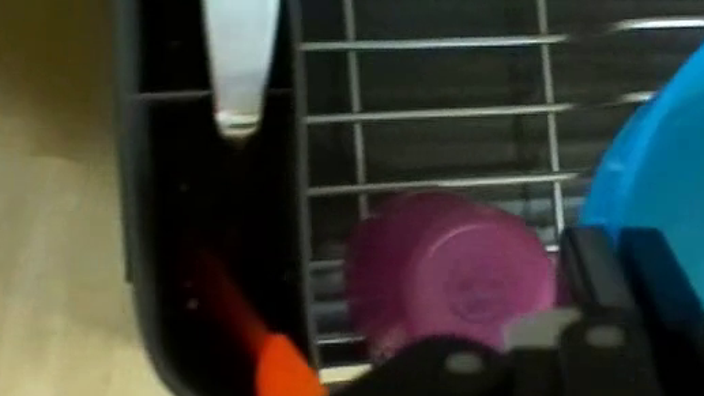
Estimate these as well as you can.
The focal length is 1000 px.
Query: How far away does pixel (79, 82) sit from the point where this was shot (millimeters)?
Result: It's 450 millimeters away.
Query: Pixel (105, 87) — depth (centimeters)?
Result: I'd say 45.2 centimeters.
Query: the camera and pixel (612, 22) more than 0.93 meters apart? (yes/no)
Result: no
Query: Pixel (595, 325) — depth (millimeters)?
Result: Around 128 millimeters.
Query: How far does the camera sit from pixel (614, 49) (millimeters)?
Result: Its depth is about 450 millimeters.
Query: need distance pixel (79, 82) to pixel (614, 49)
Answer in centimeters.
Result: 24.1 centimeters
